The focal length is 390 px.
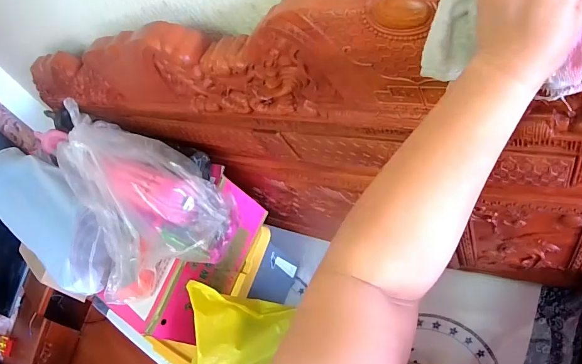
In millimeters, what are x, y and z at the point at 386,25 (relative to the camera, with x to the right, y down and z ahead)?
(83, -138, 315)

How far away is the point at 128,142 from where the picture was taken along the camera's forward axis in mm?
767

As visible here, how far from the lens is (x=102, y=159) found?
77.3cm

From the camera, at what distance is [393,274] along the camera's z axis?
0.822 ft

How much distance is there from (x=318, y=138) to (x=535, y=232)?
392 mm

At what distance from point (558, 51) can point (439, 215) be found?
0.454 ft

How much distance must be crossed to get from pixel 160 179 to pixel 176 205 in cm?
6.1

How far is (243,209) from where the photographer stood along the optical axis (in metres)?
0.878

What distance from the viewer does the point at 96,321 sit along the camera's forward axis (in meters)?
1.893

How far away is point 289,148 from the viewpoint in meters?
0.643

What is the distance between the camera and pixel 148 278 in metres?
0.746

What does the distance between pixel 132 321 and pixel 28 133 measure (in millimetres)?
1958

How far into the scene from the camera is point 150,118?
0.837 metres

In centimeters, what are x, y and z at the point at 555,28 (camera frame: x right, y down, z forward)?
(16.4, -9.3, 18.6)

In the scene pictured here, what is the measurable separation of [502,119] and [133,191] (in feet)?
2.321

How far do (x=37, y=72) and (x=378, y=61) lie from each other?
1.150 meters

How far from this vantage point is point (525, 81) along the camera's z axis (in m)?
0.207

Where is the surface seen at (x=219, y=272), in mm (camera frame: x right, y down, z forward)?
(-165, 208, 858)
